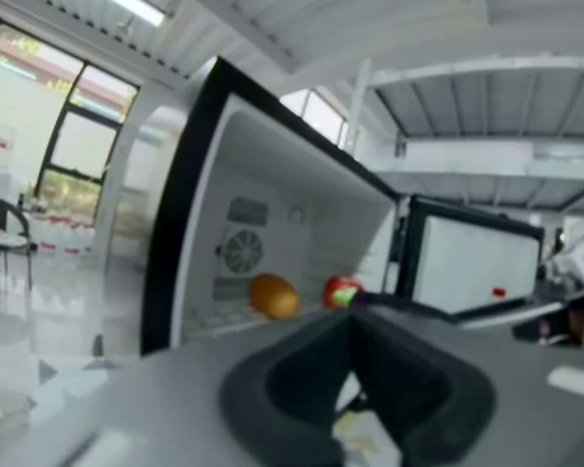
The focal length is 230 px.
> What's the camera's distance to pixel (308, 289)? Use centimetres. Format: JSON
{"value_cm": 53.7}
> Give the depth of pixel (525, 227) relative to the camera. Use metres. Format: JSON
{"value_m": 0.367}
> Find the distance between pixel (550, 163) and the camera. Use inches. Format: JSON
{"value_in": 14.5}
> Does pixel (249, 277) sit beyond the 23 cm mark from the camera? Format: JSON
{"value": true}
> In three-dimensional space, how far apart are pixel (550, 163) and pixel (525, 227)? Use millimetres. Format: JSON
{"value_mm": 257}
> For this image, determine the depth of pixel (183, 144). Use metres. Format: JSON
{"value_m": 0.147}
